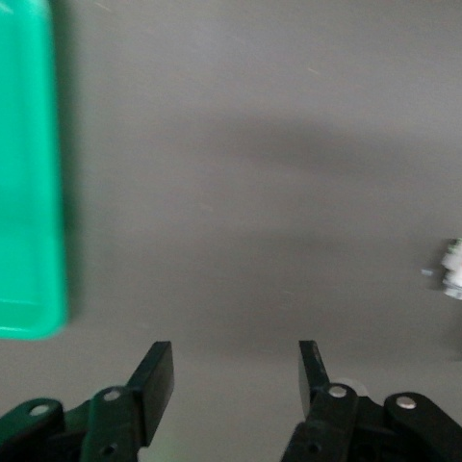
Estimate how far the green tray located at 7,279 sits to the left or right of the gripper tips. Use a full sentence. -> The left-right offset of the green tray located at 7,279 with respect to the end effector is 242 mm left.
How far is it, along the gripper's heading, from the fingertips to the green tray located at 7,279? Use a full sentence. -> Counting only the direction the gripper points, the green tray located at 7,279 is ahead of the jaw tips by 206 mm.
